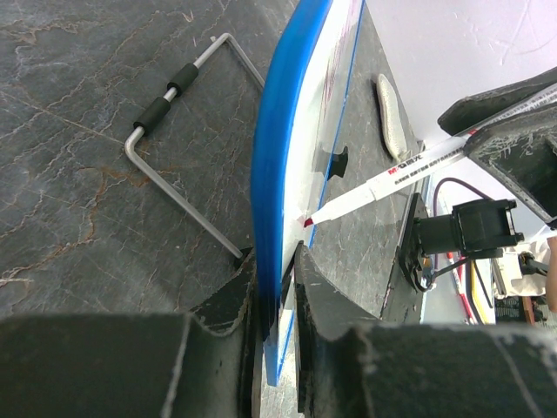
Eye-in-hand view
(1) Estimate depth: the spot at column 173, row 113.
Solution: roughly 220 mm
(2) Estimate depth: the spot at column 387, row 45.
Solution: roughly 691 mm
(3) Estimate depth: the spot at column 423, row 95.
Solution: roughly 725 mm
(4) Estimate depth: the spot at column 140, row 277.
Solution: roughly 182 mm
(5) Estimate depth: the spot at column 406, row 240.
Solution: roughly 536 mm
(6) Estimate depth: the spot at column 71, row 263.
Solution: roughly 156 mm
